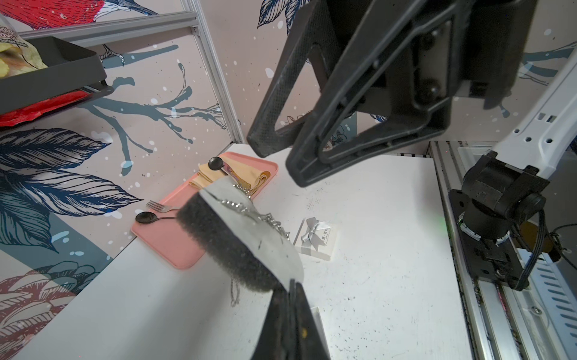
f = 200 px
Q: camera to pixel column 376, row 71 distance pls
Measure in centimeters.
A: 7.2 centimetres.
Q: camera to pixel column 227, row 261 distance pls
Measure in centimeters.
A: 7.8 centimetres.
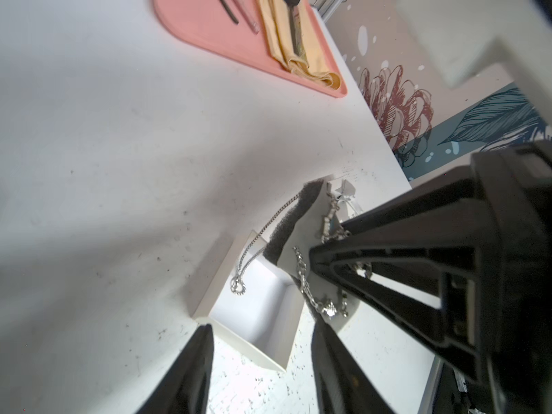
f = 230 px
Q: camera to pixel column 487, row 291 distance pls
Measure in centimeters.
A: 7.5 centimetres.
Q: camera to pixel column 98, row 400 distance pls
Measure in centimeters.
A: 12.4 centimetres.
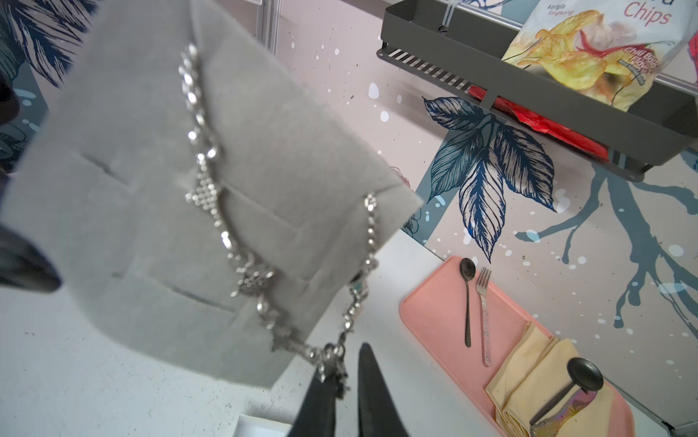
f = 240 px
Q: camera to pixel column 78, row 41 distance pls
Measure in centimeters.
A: 44.0 centimetres.
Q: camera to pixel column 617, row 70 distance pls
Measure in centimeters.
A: 27.8 centimetres.
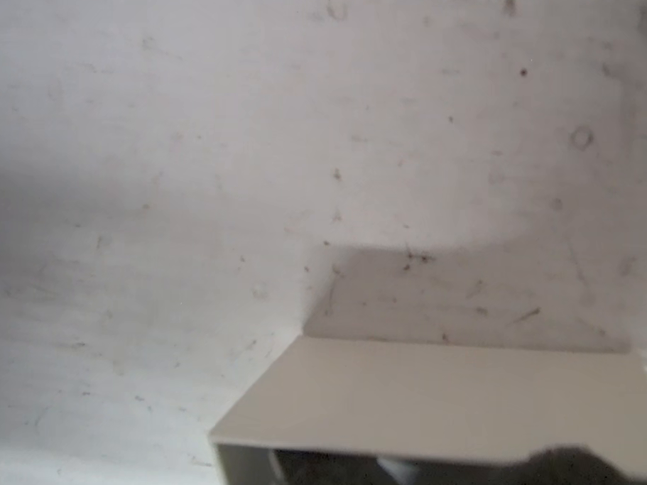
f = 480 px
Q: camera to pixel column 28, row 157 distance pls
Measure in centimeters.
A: 12.2 centimetres.
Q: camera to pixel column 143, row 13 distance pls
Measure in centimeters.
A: 10.3 centimetres.
